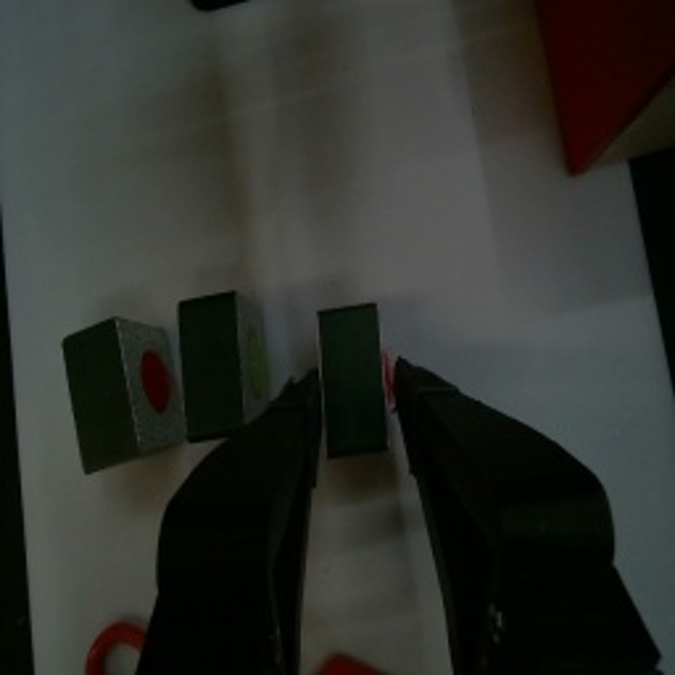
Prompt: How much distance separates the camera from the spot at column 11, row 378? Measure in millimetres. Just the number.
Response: 177

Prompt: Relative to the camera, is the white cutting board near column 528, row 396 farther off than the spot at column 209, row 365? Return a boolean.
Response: true

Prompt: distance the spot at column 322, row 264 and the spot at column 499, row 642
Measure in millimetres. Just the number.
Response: 122

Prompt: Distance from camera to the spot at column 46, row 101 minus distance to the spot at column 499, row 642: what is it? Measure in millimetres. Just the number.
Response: 109

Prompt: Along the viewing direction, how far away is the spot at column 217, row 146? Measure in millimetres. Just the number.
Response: 180

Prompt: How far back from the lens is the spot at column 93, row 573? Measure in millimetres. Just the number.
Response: 169

